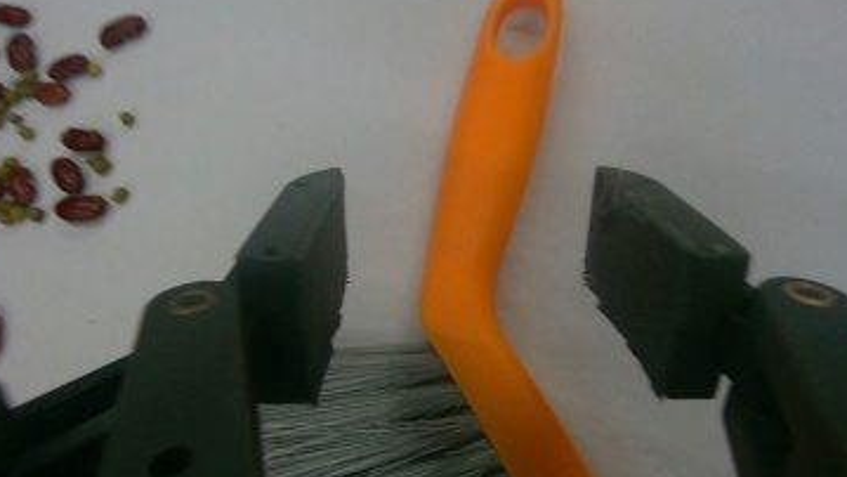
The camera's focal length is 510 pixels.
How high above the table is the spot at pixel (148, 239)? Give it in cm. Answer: 0.0 cm
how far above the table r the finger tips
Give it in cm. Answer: 3.4 cm
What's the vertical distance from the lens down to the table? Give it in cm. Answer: 14.4 cm
